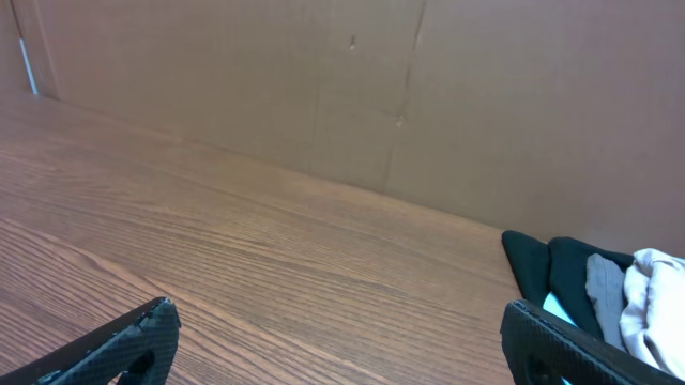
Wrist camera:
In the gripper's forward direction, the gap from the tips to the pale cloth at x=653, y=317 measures 18.5cm.
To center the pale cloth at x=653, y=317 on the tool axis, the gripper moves 30.5cm right and 18.0cm down.
